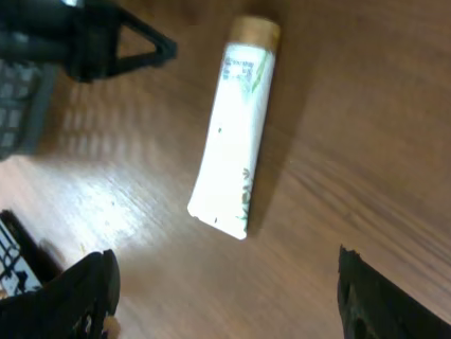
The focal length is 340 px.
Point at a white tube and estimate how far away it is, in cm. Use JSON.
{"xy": [218, 206], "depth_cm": 35.0}
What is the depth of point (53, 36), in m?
0.27
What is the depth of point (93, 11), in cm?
26.9
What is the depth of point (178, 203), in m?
0.41
